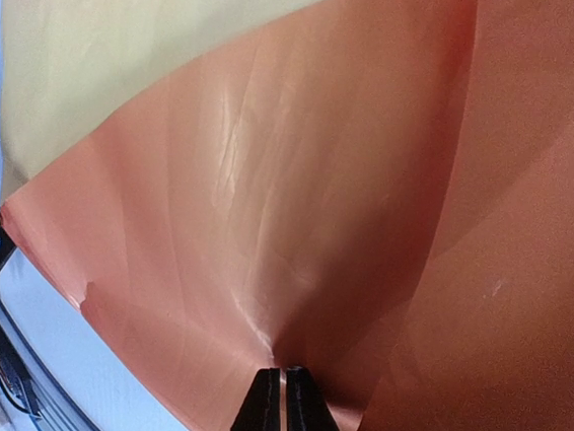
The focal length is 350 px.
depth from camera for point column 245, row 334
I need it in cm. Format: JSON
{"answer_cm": 9.9}
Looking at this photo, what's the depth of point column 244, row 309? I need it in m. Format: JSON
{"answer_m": 0.097}
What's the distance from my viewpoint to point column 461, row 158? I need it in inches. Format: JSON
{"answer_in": 2.6}
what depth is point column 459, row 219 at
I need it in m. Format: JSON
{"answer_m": 0.068}
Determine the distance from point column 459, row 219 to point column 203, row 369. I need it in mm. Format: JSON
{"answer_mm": 96}
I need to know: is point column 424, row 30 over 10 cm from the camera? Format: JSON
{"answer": false}
